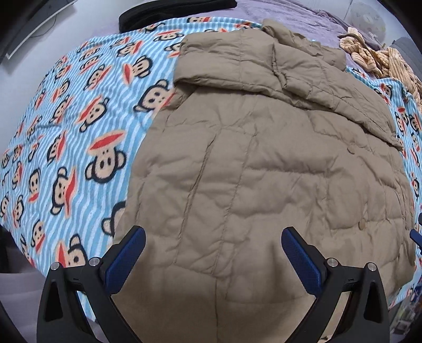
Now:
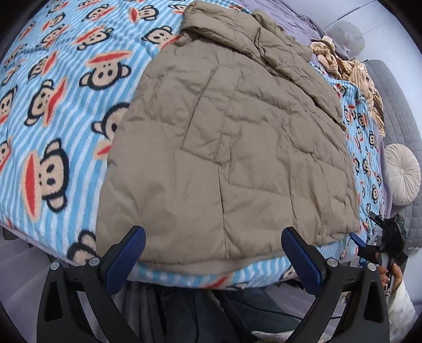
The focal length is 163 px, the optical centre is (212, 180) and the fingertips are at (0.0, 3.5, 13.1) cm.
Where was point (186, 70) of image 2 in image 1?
[173, 157]
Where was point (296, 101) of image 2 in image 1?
[339, 147]
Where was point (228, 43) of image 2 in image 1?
[232, 86]
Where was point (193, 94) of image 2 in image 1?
[185, 191]
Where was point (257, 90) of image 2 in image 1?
[275, 159]
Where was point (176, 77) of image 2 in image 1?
[159, 175]
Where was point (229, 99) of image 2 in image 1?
[235, 186]
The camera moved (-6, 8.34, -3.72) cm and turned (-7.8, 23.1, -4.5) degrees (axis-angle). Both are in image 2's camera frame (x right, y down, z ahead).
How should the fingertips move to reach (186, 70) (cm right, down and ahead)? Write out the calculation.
Same point in image 1: (173, 157)
Lens distortion: large, but it mostly cancels out here
Corrected for the turn = (173, 157) rotated by (7.8, -23.1, 4.5) degrees = (92, 119)
Shift in x = 92 - 186 = -94 px
Pixels from centre = 92 - 212 = -120 px
Depth = (focal length * move right - pixels from centre * move ahead) / shift = (163 * (-6) - (-120) * (-3.72)) / (-94) = (-978 - 446.4) / (-94) = -1424.4 / (-94) = 15.2 cm
Right of the camera: about -2.9 cm
Down from the camera: about -12.5 cm
Offset = (right, down, depth) - fingertips = (-2.9, -12.5, 15.2) - (0.0, 3.5, 13.1) = (-2.9, -16.0, 2.1) cm
Between the fingers? no
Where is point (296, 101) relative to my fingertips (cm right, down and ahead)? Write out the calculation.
Same point in image 1: (339, 147)
Lens distortion: too large to triangulate
Estimated depth: about 24.6 cm
Right of the camera: about 15.6 cm
Down from the camera: about -14.4 cm
Offset = (right, down, depth) - fingertips = (15.6, -14.4, 24.6) - (0.0, 3.5, 13.1) = (15.6, -17.9, 11.5) cm
Between the fingers? no
